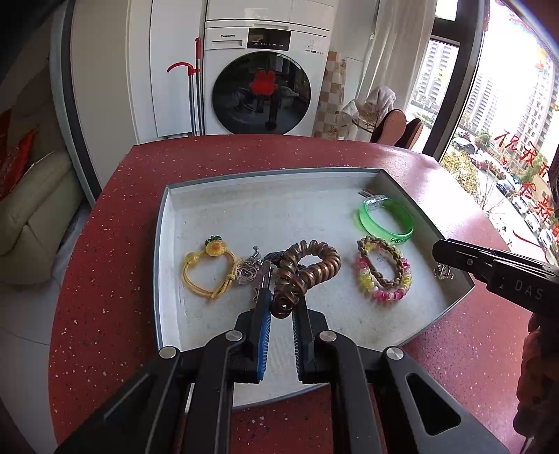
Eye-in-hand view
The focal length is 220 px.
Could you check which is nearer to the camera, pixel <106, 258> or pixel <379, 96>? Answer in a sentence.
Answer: The closer one is pixel <106, 258>.
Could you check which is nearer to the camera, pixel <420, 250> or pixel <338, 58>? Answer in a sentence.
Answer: The closer one is pixel <420, 250>.
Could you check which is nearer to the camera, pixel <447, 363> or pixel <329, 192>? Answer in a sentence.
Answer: The closer one is pixel <447, 363>.
